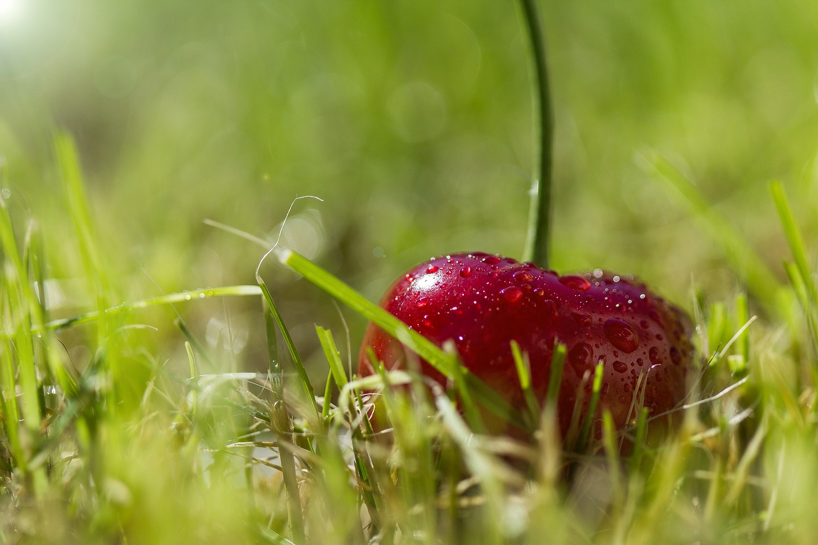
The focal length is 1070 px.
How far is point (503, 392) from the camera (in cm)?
7.5
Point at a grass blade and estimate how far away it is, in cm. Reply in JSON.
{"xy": [399, 333], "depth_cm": 7.3}
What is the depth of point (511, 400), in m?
0.075
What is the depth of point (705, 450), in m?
0.077
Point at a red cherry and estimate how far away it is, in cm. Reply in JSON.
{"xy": [535, 324], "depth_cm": 7.7}
